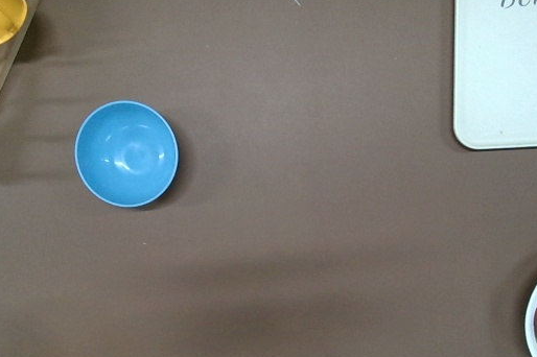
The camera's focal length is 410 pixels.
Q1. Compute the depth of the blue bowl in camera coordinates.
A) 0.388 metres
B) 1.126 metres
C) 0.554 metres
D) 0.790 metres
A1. C)

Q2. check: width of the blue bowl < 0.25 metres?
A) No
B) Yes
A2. B)

